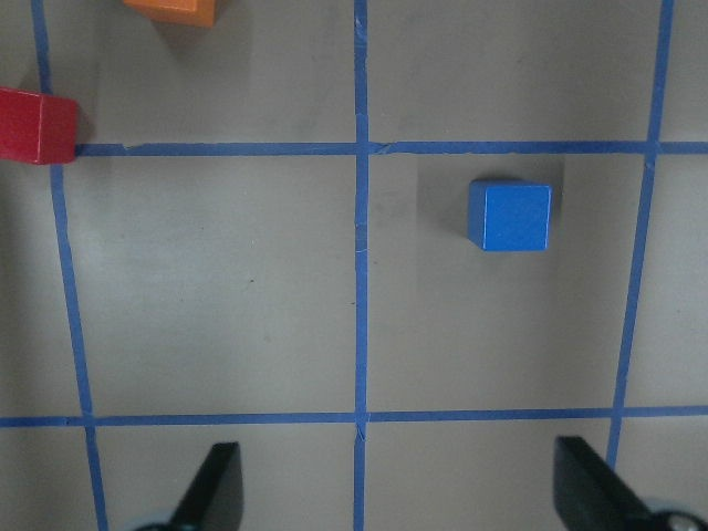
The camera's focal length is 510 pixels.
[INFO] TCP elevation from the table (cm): 28.0
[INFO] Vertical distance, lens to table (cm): 42.3
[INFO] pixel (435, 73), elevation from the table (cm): 0.0
